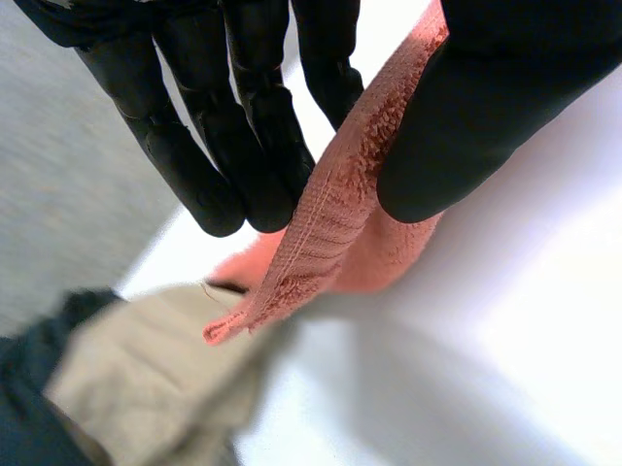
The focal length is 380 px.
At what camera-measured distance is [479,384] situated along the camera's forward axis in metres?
0.22

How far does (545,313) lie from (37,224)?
681 mm

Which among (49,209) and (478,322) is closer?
(478,322)

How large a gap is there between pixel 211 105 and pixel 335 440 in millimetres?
221

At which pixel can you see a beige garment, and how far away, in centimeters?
(145, 388), 27.3 centimeters

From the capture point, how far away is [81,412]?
25.8 centimetres

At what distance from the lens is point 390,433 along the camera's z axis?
23.4 centimetres

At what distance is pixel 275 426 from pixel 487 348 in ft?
0.51

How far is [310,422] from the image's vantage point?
26.2 cm

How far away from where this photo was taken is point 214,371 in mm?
286

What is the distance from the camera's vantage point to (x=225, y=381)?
0.29 m

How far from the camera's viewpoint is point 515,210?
0.832 ft

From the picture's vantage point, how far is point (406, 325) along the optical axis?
0.859ft

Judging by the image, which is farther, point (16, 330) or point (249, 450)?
point (16, 330)

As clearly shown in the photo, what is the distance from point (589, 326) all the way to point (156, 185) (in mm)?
653

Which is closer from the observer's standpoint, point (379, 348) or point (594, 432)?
point (594, 432)

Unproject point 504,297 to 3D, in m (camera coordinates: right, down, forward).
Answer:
(0.119, 0.038, 0.234)

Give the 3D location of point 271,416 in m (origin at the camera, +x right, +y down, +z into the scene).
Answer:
(-0.030, 0.132, 0.279)
